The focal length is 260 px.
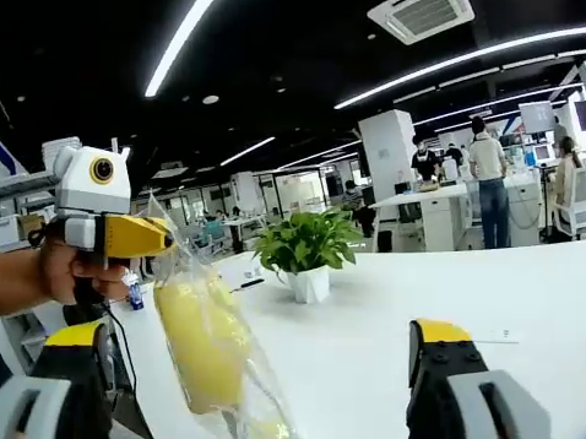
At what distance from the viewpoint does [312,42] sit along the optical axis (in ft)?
7.574

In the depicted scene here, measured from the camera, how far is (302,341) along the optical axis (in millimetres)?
637

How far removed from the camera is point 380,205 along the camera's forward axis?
3.483 meters

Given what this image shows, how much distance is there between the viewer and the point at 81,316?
1.018 m

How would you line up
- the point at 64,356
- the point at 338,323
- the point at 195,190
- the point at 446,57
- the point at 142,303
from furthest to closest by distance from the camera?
the point at 195,190
the point at 446,57
the point at 142,303
the point at 338,323
the point at 64,356

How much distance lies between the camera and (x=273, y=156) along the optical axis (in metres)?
5.393

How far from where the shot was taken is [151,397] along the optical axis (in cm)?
42.5

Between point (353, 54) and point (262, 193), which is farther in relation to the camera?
point (262, 193)

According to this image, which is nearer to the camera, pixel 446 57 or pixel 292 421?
pixel 292 421

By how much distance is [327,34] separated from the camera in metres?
2.192

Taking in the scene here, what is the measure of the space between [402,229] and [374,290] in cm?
398.8

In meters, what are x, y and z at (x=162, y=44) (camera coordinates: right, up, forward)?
(-1.158, 1.642, 1.767)

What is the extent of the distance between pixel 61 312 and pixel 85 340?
5.611 ft

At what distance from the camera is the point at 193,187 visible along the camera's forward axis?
551.7 cm

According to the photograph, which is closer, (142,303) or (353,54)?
(142,303)

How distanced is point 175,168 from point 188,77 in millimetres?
2857

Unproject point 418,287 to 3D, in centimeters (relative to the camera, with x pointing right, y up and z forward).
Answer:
(42.3, -22.4, 76.7)

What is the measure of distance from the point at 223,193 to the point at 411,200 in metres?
4.126

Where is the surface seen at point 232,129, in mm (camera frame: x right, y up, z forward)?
(-1071, 1637, 4381)

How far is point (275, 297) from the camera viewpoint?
0.994m

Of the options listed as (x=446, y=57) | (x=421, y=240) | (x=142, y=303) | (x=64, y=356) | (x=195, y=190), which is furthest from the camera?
(x=195, y=190)

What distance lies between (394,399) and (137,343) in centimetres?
79.8

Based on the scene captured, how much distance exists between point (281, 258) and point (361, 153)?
17.946 ft
